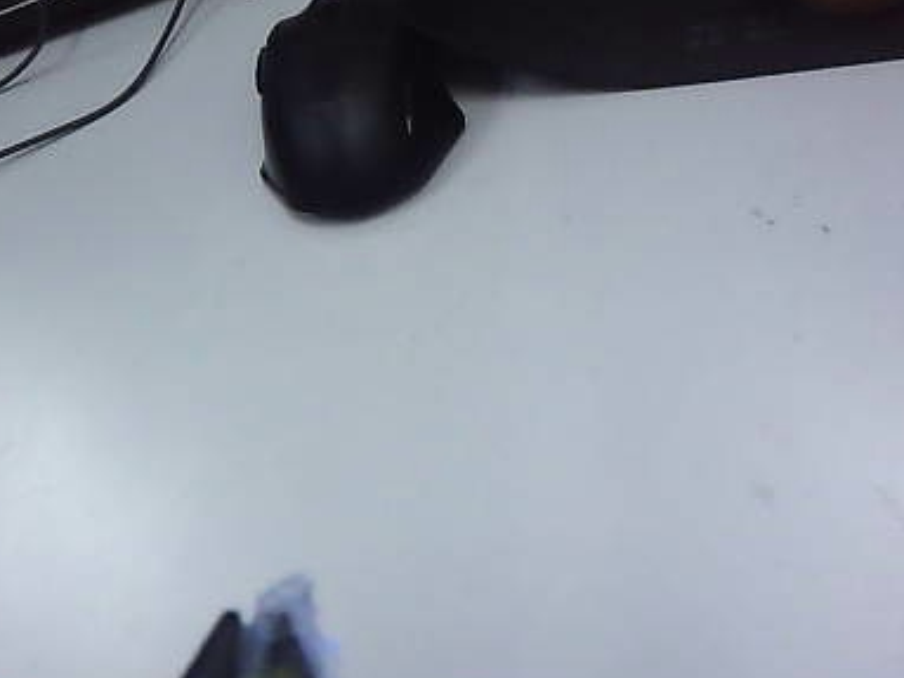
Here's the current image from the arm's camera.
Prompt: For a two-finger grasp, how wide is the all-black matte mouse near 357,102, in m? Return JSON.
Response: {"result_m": 0.061}

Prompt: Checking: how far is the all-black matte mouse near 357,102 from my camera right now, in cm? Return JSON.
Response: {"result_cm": 32.8}

